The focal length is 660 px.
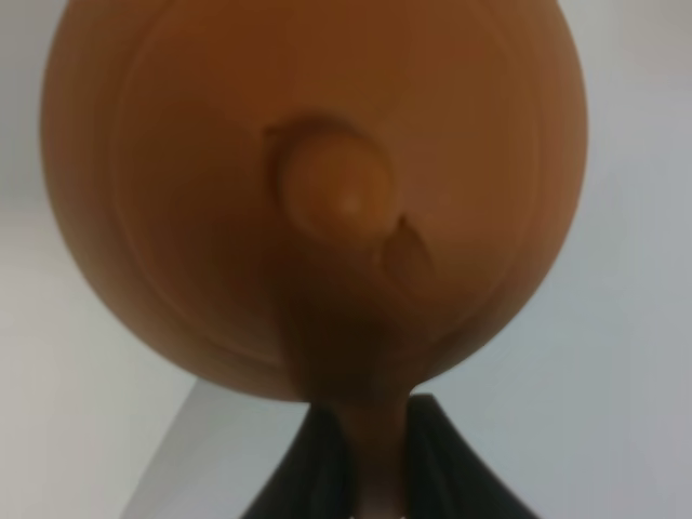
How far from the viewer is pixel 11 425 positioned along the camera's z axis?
255 mm

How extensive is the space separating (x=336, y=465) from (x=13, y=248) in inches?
6.23

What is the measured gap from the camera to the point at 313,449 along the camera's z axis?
0.096m

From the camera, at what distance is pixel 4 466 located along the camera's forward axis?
10.51 inches

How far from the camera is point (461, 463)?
0.090m

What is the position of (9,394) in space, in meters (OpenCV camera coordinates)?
(-0.125, 0.049, 0.245)

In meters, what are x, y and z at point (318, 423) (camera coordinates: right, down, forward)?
(-0.005, 0.026, 0.104)

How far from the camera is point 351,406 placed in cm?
10.9

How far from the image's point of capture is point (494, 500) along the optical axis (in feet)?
0.267

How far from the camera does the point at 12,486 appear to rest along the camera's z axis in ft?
0.903

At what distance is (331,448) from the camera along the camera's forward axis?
96 mm
